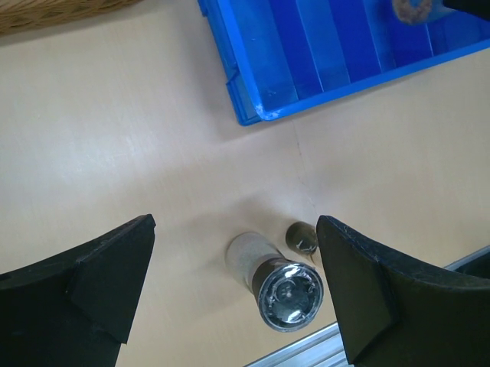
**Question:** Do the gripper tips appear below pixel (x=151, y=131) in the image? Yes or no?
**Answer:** Yes.

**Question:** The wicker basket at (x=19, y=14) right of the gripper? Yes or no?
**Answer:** no

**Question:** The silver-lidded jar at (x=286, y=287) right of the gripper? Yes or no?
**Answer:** yes

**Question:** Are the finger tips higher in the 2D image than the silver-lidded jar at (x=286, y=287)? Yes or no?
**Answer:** Yes.

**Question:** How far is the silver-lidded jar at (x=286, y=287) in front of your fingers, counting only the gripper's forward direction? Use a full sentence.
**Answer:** The fingertips would draw even with the silver-lidded jar at (x=286, y=287) after a forward move of 14 mm.

